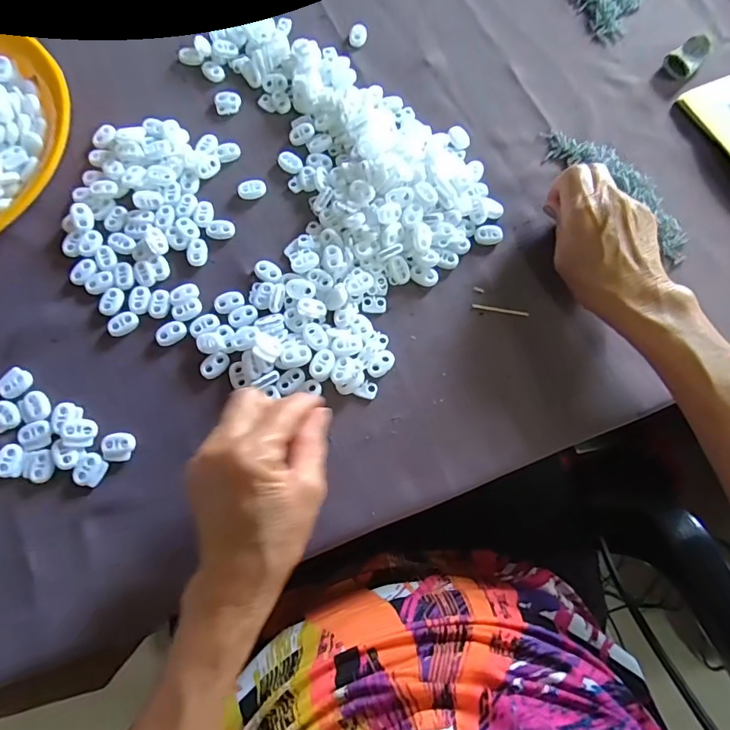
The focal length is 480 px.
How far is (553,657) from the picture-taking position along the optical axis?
0.269 meters

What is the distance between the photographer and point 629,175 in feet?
1.318

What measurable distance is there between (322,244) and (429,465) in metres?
0.189

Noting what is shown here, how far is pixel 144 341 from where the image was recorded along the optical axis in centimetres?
36.0

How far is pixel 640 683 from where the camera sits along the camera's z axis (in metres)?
0.317

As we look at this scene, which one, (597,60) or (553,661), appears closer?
(553,661)

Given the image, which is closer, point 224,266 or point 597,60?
point 224,266

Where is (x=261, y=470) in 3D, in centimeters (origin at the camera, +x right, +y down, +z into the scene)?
(-5.3, 5.4, 24.6)

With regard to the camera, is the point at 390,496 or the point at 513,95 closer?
the point at 390,496

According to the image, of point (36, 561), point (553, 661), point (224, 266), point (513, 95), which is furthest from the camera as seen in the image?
point (513, 95)

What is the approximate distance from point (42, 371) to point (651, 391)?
0.444m

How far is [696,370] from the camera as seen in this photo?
0.977 ft

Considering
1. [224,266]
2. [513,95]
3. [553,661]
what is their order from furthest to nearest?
[513,95], [224,266], [553,661]

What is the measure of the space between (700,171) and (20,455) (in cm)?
58.2

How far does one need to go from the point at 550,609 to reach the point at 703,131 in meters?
0.419

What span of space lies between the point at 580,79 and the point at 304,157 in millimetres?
270

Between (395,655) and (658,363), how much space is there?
0.810ft

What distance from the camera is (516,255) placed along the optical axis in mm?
384

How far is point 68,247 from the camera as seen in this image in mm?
377

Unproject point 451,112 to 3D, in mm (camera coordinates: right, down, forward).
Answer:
(77, -226, 428)

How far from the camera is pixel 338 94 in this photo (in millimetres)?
412

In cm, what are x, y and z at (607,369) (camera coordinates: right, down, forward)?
(18.4, 0.4, 36.3)

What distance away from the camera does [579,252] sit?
33.5cm
